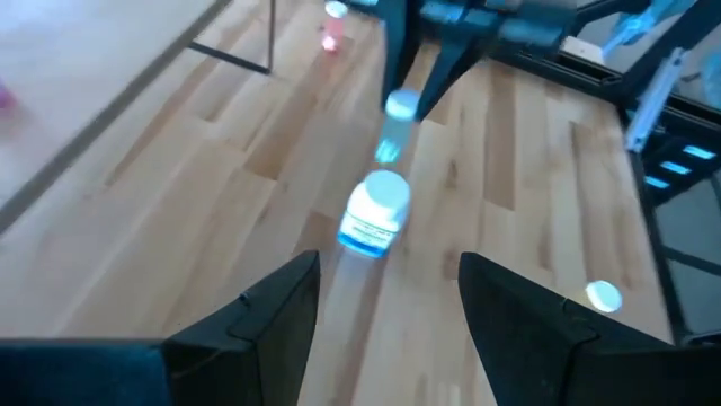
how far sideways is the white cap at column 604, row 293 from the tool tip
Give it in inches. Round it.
right 8 in
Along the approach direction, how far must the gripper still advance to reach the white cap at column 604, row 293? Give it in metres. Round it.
0.18 m
